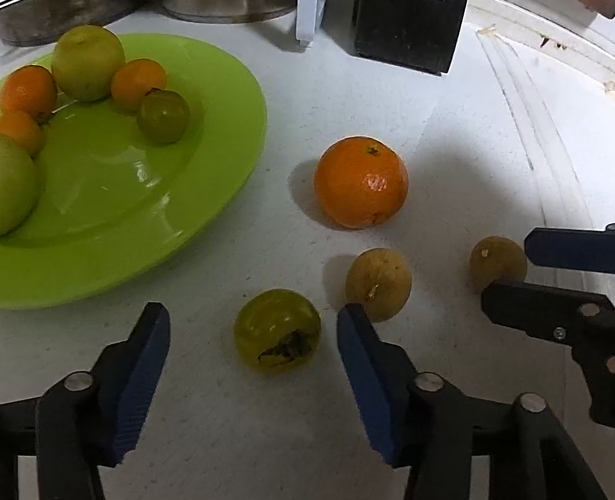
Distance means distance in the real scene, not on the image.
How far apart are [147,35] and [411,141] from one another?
0.20 m

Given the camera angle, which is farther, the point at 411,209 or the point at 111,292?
the point at 411,209

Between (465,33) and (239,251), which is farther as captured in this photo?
(465,33)

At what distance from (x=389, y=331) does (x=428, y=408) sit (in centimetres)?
7.8

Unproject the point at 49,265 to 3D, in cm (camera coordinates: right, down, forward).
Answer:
(-10.4, 0.9, 12.5)

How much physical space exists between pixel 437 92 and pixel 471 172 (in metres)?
0.08

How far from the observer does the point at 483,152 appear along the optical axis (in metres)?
0.22

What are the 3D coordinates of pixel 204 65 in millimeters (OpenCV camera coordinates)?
(-63, -117, 209)

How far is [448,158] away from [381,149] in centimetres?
7.9

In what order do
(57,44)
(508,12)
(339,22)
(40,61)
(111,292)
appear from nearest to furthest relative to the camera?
(111,292), (57,44), (40,61), (339,22), (508,12)

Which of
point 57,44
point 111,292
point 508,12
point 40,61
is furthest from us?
point 508,12

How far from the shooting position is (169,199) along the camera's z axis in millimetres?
153

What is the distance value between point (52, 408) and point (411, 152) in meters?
0.21

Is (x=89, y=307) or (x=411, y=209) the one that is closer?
(x=89, y=307)

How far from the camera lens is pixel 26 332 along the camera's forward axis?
0.12 m

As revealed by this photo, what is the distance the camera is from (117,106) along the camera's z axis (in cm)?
19.4

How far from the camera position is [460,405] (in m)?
0.07

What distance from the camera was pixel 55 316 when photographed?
0.422ft

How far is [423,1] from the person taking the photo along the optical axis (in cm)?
22.1

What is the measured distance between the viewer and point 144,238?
0.14 meters

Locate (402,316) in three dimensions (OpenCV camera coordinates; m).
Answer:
(0.040, 0.028, 0.152)

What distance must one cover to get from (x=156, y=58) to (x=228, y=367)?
0.677 feet

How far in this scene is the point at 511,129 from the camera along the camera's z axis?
0.24 m
